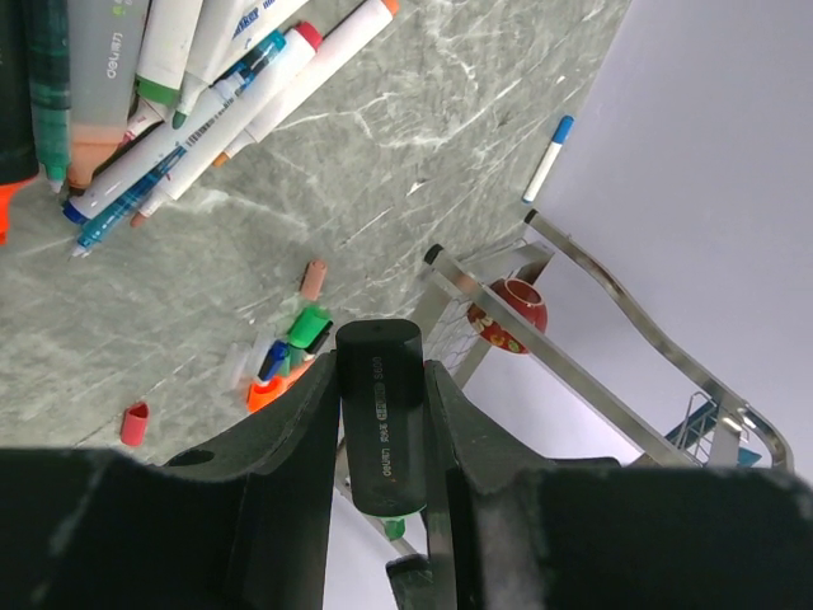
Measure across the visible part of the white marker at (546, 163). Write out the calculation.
Real size ~ 12.0 cm
Opposite edges: (526, 203), (570, 116)
Size in the image = sqrt((570 - 526)**2 + (203 - 116)**2) = 97 px
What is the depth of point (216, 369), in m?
0.349
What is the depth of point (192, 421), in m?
0.376
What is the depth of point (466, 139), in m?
0.403
